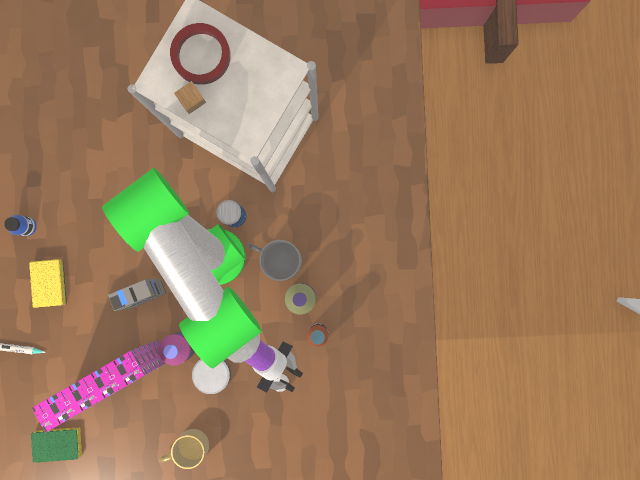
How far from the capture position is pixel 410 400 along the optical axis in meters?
2.012

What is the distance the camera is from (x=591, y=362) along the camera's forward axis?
2.722 meters

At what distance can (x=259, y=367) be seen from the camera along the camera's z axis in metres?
1.610

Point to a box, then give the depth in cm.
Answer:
(137, 294), 184.7 cm

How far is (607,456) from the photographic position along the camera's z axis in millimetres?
2711

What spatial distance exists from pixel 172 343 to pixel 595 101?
159.0 cm

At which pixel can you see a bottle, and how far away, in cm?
(317, 334), 187.8 cm

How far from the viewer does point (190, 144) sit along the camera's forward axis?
203.8 centimetres

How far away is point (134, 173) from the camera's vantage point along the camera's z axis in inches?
80.17

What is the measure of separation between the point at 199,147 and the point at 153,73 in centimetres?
51.5

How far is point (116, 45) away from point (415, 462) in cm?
117.7

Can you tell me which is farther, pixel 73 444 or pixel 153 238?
pixel 73 444

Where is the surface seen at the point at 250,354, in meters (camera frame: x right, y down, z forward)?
(-0.122, 0.201, 1.550)

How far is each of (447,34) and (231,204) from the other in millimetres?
1189

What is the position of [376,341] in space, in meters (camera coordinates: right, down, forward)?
(0.129, 0.231, 2.018)

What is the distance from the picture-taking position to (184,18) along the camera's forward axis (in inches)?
60.29

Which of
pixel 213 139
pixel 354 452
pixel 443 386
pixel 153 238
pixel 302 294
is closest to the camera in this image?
pixel 153 238

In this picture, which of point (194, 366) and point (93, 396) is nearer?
point (93, 396)

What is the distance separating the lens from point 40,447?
198.1 cm
